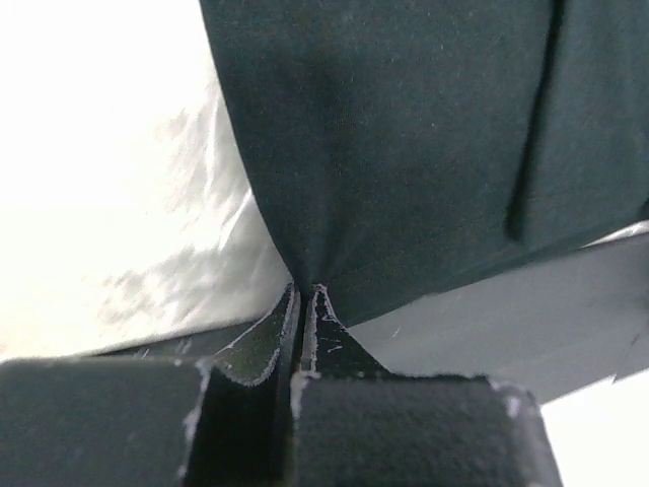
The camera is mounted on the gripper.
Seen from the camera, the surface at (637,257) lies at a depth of 24.0 cm.
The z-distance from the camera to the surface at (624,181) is 20.2 cm.
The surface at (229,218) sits 13.2 cm from the camera.
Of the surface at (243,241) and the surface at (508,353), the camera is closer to the surface at (243,241).
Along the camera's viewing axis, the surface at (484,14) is 14.0 cm out.
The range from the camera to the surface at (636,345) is 29.0 cm.
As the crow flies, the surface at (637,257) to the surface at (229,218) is 24.8 cm.
